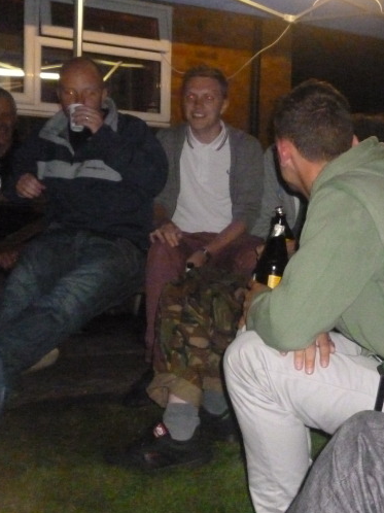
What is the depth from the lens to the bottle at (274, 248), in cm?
197.0
